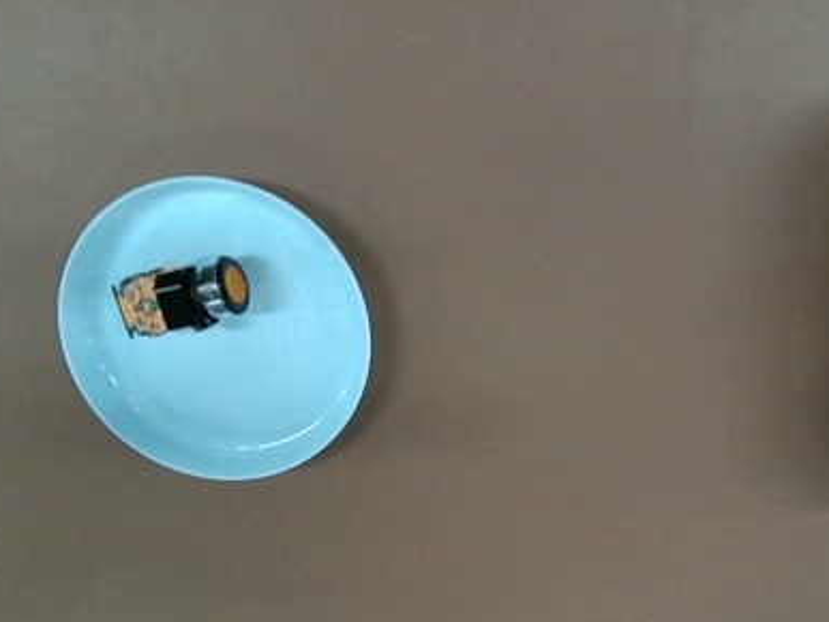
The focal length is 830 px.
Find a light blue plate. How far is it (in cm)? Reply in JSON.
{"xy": [238, 400], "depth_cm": 52.0}
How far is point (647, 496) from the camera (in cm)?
53.7
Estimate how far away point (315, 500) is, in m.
0.544
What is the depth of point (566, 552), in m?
0.551
